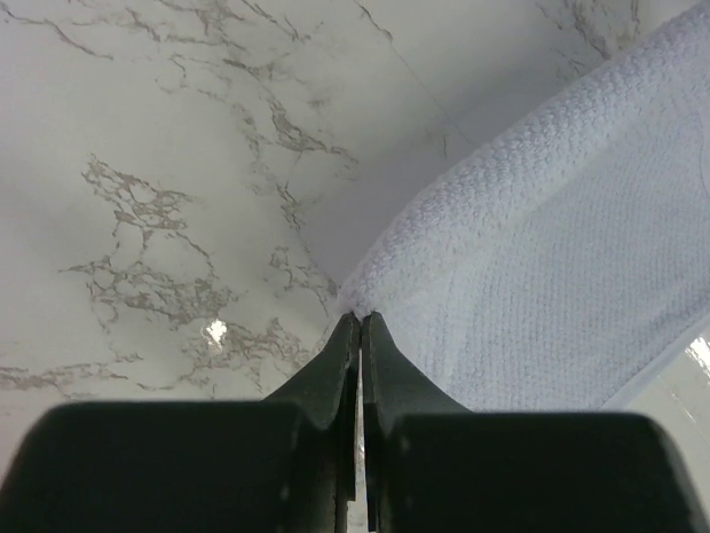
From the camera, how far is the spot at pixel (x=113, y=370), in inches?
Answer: roughly 8.7 in
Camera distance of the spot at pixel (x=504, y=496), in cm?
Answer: roughly 3.0 cm
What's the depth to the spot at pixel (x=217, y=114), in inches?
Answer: roughly 8.7 in
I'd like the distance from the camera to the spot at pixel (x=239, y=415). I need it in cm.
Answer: roughly 3.4 cm
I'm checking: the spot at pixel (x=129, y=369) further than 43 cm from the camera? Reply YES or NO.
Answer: NO
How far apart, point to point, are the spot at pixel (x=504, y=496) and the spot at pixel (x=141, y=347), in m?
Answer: roughly 0.227 m
